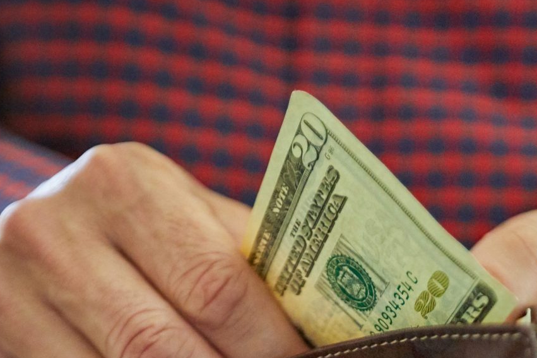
front-most of pixel (322, 39), pixel (359, 298) ... Pixel (359, 298)
the twenty dollar bill z distance from camera ... 245 mm
more distant of pixel (105, 327) / pixel (156, 126) ... Pixel (156, 126)
point-to-point distance pixel (322, 39)–the twenty dollar bill at (356, 241) ... 144 mm
Distance (pixel (105, 327), pixel (359, 298)) ... 76 mm
